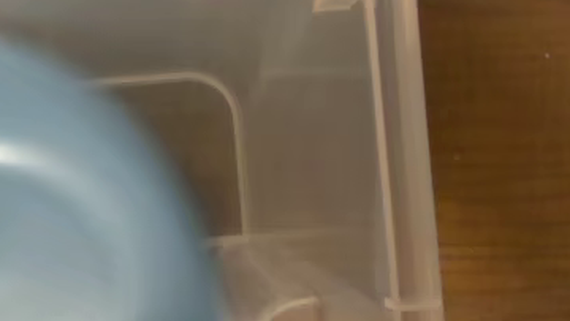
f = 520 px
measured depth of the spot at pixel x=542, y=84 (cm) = 23.9
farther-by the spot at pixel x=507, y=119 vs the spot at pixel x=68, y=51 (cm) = 3.1
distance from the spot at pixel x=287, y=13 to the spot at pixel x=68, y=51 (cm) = 9.2
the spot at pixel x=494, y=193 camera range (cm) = 23.1
